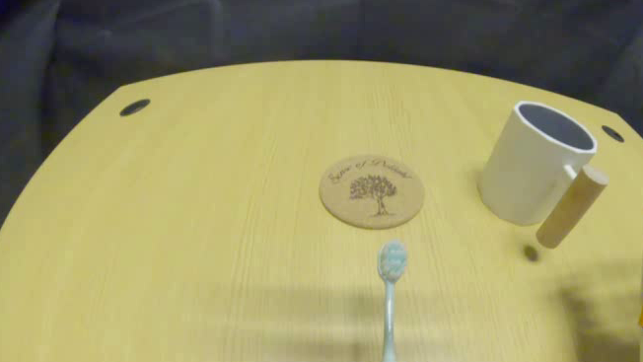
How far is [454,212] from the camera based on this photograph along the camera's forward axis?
0.263 metres

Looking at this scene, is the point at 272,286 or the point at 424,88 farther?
the point at 424,88

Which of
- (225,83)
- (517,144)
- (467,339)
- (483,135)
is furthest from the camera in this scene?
(225,83)

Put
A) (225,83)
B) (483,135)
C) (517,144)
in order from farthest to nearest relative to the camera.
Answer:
(225,83) > (483,135) > (517,144)

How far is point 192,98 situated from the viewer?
1.594ft

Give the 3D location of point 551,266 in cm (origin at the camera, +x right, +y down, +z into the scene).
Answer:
(20.0, 7.7, 21.2)

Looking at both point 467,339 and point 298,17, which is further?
point 298,17

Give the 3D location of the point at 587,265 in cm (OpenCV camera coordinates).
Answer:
(24.8, 7.7, 20.9)

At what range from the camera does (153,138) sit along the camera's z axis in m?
0.393

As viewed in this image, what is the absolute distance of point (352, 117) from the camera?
15.31 inches

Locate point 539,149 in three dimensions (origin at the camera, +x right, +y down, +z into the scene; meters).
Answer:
(0.164, -0.038, 0.202)

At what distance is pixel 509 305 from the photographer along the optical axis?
0.189 meters

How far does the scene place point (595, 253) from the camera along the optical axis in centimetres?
21.9

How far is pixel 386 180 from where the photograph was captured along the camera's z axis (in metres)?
0.290

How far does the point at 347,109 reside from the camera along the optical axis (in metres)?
0.406

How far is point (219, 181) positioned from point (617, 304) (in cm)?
41.2

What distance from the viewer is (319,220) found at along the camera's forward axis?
0.261 m

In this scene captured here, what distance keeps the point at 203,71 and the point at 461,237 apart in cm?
60.6

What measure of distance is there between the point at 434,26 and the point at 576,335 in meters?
0.671

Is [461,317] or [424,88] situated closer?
[461,317]

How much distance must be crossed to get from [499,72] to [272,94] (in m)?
0.539

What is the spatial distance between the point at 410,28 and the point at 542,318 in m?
0.646

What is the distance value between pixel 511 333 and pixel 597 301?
107mm
